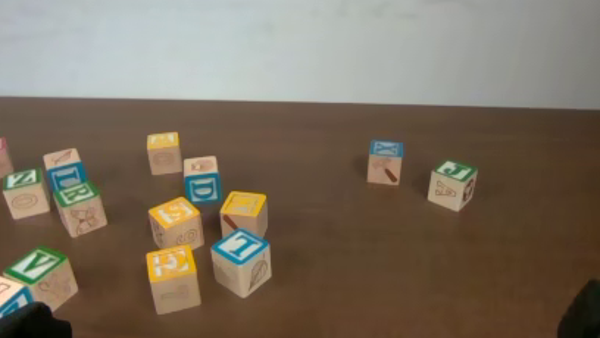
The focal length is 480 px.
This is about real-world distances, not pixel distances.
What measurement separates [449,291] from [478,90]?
34.6 cm

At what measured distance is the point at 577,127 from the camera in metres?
0.56

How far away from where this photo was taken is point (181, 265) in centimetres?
31.7

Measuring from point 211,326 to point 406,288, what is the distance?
0.452 ft

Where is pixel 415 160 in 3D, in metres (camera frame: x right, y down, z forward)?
(0.119, -0.009, 0.496)

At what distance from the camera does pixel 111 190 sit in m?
0.45

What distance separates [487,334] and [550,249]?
0.11m

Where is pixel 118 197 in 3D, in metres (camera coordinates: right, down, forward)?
(-0.169, 0.027, 0.441)

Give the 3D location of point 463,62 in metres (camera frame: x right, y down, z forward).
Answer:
(0.201, -0.131, 0.587)

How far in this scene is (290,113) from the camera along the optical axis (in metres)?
0.60

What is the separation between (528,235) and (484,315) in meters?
0.10

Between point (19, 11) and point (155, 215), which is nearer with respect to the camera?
point (155, 215)

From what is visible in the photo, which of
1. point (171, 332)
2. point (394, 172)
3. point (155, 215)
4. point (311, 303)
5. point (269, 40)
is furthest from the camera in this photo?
point (269, 40)

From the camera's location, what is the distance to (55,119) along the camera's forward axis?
587 mm

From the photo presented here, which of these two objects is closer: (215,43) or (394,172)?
(394,172)

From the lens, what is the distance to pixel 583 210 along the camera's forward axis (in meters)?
0.42

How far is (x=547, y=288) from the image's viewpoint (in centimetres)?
34.2

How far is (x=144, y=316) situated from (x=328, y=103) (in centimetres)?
38.6

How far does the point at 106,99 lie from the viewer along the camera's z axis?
2.107 ft

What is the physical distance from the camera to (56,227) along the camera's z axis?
1.319 ft

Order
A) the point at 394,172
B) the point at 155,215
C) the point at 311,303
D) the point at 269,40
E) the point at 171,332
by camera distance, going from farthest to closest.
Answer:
1. the point at 269,40
2. the point at 394,172
3. the point at 155,215
4. the point at 311,303
5. the point at 171,332

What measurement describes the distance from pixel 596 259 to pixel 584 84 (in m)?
0.31
